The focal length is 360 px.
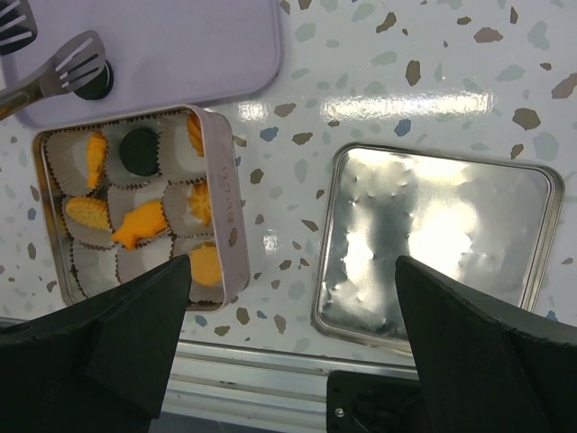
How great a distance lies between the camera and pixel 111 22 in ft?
1.147

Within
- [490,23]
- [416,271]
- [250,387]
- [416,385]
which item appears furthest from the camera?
[250,387]

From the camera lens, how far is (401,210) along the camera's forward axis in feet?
1.040

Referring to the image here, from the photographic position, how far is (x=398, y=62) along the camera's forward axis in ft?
0.981

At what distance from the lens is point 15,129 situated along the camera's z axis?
1.310 ft

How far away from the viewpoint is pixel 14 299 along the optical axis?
440 millimetres

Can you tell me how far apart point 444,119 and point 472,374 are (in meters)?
0.259

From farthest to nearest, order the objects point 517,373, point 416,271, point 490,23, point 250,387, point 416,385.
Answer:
1. point 250,387
2. point 416,385
3. point 490,23
4. point 416,271
5. point 517,373

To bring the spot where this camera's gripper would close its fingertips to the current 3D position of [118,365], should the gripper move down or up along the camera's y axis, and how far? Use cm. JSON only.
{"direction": "down", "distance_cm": 1.8}

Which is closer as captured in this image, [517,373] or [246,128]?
[517,373]

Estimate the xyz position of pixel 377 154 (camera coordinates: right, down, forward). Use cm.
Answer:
(7.2, -6.0, 31.4)

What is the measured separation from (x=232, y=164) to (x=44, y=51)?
24.5 cm

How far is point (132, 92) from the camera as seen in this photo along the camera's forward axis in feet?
1.168

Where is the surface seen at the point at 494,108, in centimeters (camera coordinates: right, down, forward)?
(16.3, -9.3, 28.8)

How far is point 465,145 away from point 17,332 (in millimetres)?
314

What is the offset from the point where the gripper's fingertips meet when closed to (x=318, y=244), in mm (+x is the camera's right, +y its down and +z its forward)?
(23, 3, 190)

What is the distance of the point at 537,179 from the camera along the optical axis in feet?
0.946

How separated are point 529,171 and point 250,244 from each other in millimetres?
256

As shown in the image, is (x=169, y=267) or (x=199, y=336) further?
(x=199, y=336)

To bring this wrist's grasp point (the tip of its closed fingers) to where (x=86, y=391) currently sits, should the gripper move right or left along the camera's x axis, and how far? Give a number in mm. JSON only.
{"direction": "left", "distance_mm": 43}

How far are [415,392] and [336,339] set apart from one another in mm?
86

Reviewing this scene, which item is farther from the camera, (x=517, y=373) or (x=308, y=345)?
(x=308, y=345)

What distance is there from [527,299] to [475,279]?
0.046 meters

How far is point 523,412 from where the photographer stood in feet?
0.225

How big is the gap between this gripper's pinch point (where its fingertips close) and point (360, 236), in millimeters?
190

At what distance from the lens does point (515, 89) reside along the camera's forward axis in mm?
282

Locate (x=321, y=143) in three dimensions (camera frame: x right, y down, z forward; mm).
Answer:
(23, -71, 324)
